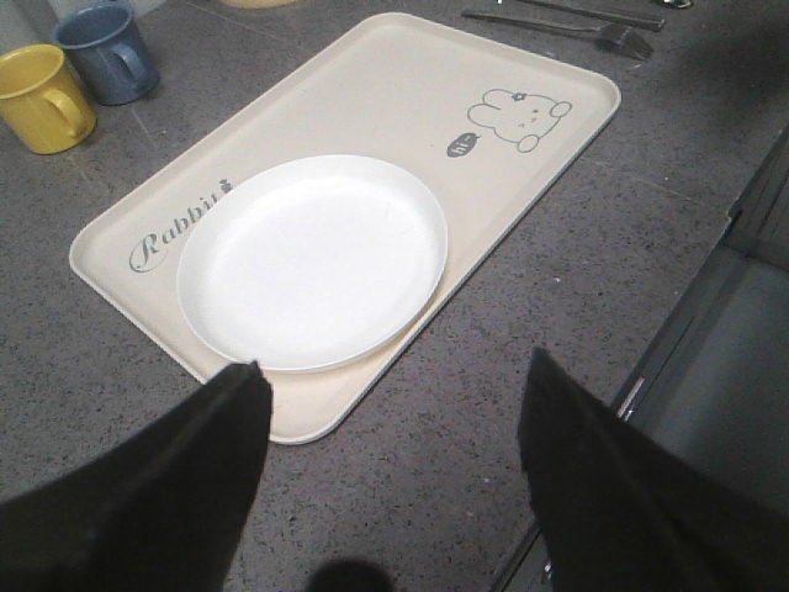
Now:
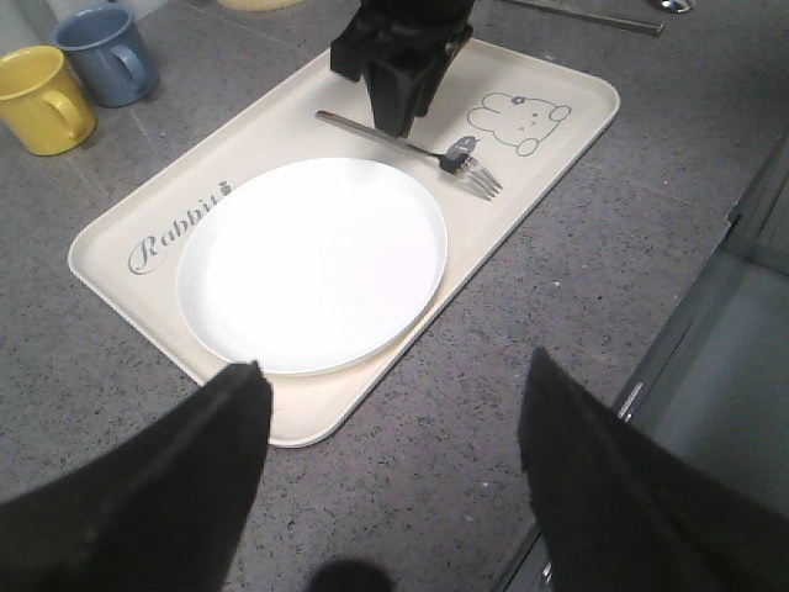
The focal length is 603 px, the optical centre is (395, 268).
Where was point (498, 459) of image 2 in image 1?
[499, 455]
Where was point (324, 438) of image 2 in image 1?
[325, 435]
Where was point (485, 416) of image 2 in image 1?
[485, 412]
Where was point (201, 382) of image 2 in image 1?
[202, 380]
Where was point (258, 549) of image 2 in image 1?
[259, 545]
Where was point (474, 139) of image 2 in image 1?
[474, 136]
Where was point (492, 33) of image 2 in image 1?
[492, 30]
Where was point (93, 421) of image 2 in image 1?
[94, 418]
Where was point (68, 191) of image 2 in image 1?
[69, 190]
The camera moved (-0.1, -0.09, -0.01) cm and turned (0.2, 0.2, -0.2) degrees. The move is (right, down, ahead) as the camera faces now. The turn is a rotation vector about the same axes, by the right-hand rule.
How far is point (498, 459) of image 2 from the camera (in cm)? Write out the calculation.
Match in image 1: (499, 455)
Lens distortion: small
Without the rotation = (499, 455) rotated by (-0.2, -0.2, 0.2) degrees = (496, 458)
Parallax in x = 496 - 498 = -2 px, too small to triangulate
Depth by eye: about 32.3 cm
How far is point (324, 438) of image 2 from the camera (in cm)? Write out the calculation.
Match in image 1: (325, 435)
Lens distortion: small
Without the rotation = (325, 435) rotated by (-0.2, -0.2, 0.2) degrees = (322, 437)
Parallax in x = 322 - 324 = -2 px, too small to triangulate
Depth by eye: about 34.3 cm
